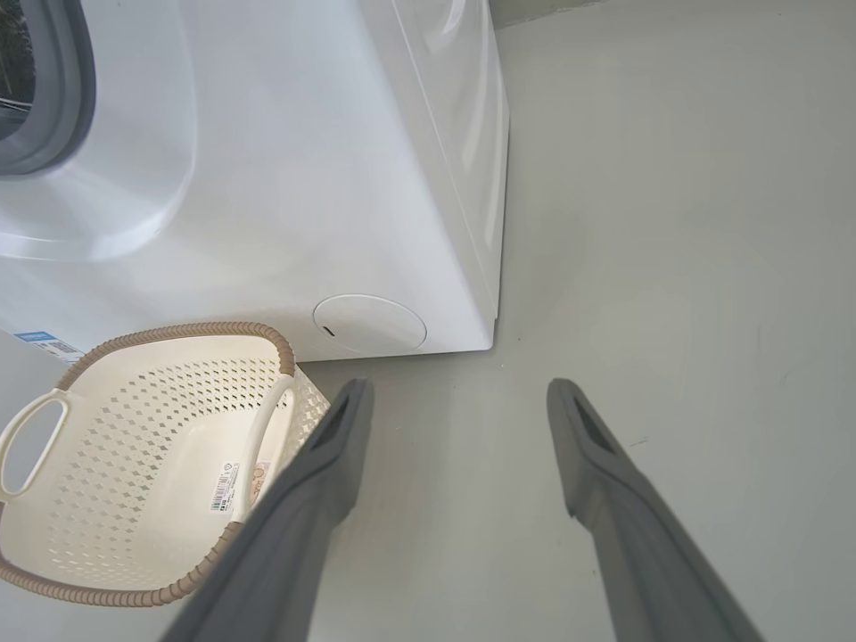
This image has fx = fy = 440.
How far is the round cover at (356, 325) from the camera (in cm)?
44.0
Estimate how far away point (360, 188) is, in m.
0.273
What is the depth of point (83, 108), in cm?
26.2
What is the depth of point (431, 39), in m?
0.290
